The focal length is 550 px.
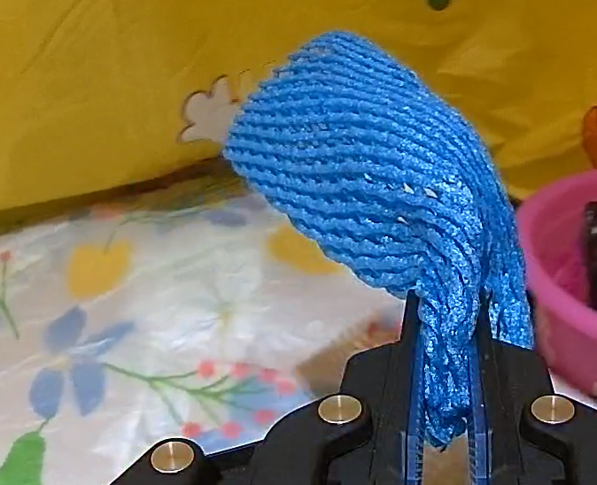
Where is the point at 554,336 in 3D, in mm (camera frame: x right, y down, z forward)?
(154, 62, 303)

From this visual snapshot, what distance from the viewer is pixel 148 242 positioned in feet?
1.45

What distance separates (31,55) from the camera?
349mm

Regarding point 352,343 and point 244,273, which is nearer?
point 352,343

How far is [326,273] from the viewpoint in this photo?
1.335ft

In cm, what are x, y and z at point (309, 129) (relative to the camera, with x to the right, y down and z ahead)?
(0.2, -2.5, 11.9)

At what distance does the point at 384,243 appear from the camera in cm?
11.2

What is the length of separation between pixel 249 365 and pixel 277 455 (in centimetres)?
27.4

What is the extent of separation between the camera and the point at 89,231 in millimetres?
457

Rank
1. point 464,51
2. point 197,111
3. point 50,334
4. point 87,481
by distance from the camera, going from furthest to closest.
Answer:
point 464,51 → point 197,111 → point 50,334 → point 87,481

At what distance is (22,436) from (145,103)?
0.842 feet

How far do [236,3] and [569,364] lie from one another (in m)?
0.37

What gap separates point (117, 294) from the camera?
0.41 m

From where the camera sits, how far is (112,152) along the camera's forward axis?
0.43 meters

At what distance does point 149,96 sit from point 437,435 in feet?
1.17

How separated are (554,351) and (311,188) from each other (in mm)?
259

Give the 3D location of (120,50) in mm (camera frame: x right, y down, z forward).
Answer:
(-137, -132, 363)

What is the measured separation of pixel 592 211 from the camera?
0.28m

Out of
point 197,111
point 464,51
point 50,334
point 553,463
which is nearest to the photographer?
point 553,463

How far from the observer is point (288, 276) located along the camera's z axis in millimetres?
406

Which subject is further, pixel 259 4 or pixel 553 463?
pixel 259 4

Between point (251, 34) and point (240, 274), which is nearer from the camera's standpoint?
point (240, 274)

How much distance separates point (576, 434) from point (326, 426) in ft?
0.12
